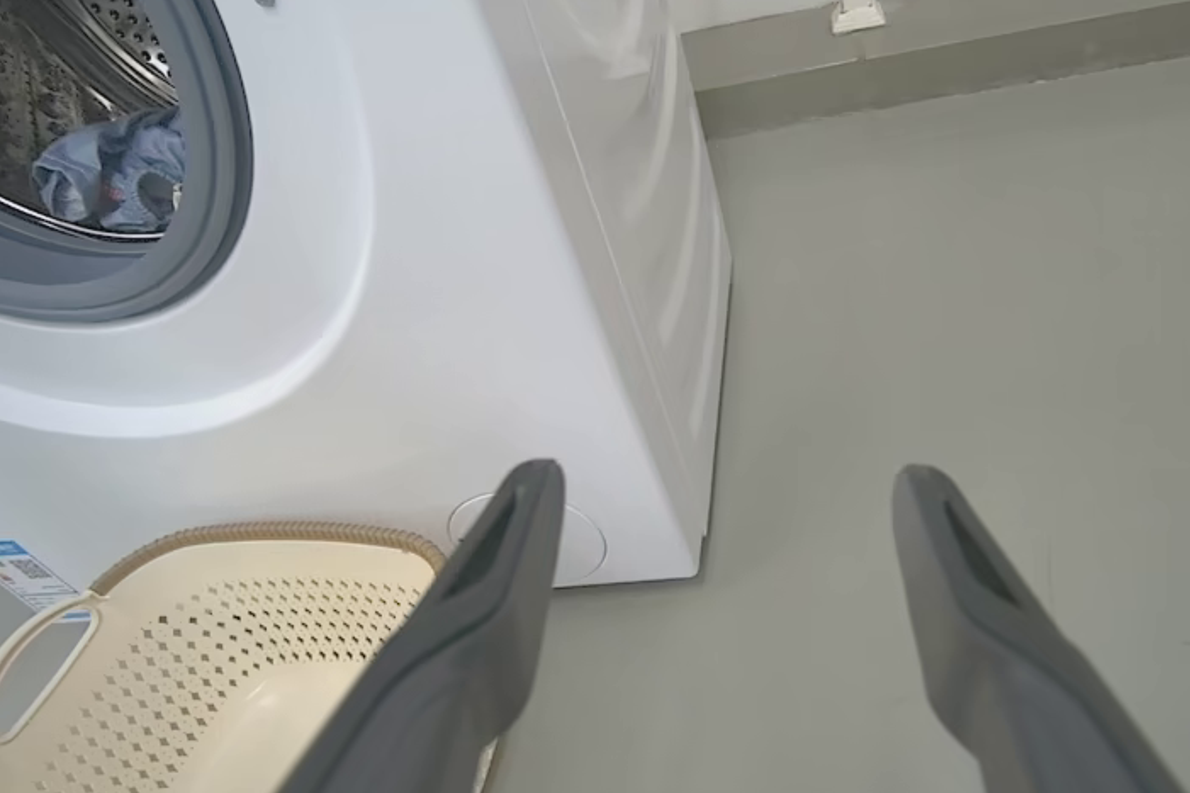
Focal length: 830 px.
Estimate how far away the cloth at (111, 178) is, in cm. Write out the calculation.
Real size ≈ 7.0 cm
Endpoints: (100, 124), (123, 231)
Size in pixels = √((123 - 100)² + (231 - 124)²) = 109 px
Depth = focal length · real size / size in pixels = 830 · 7.0 / 109 = 53.3 cm
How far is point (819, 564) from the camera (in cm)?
56.6
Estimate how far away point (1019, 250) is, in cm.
79.6
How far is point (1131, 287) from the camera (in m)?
0.713
